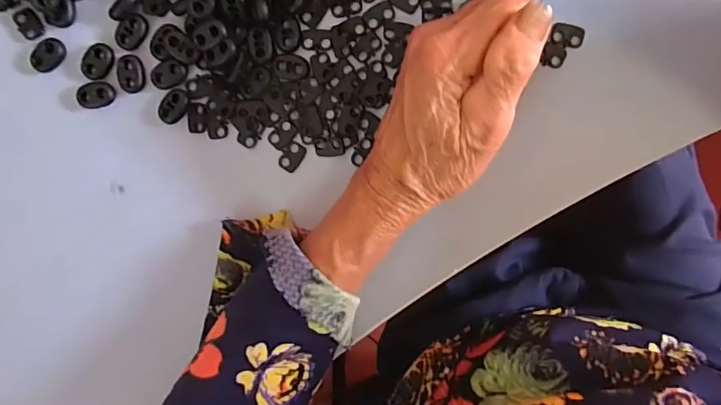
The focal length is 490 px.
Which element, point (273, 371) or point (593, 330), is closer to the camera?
point (273, 371)

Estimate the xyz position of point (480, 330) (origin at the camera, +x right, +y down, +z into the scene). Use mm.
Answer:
(100, 105, 396)

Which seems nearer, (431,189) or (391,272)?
(431,189)

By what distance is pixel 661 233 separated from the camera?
0.381 m

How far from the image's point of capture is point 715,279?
389 millimetres

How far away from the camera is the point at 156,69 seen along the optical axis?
29.8cm

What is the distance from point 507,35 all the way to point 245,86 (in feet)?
0.513

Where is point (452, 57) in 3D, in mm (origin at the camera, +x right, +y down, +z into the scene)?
(41, -63, 208)

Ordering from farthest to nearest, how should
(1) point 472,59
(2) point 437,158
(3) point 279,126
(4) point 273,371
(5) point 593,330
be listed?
(5) point 593,330 > (3) point 279,126 > (4) point 273,371 > (2) point 437,158 > (1) point 472,59

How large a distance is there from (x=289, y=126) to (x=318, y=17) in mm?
66

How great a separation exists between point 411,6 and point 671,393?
28.3 cm

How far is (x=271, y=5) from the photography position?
283 mm

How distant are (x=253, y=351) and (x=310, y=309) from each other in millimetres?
37

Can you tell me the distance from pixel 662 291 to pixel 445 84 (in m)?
0.295

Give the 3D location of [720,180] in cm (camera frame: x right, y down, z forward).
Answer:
(47.2, -2.8, 59.7)

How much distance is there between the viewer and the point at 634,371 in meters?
0.316

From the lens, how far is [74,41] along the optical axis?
0.306 metres

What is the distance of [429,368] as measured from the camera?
0.385 m

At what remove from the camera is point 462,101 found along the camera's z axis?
0.215 metres

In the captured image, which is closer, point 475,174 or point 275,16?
point 475,174

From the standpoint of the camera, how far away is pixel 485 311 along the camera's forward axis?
398 millimetres

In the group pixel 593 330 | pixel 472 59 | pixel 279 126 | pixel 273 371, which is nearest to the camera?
pixel 472 59

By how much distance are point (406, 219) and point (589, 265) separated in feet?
0.781
